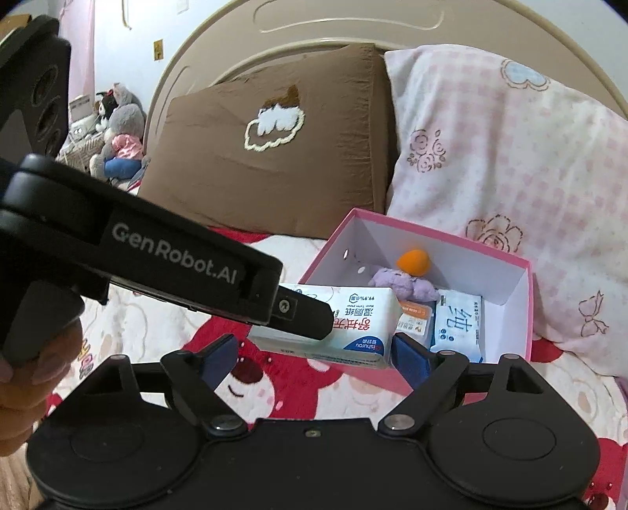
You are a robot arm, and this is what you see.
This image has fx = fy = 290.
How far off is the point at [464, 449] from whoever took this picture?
roughly 4.4 cm
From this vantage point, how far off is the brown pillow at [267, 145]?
roughly 50.2 cm
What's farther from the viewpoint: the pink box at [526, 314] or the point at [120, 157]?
the point at [120, 157]
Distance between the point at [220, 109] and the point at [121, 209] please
roughly 64.0 cm
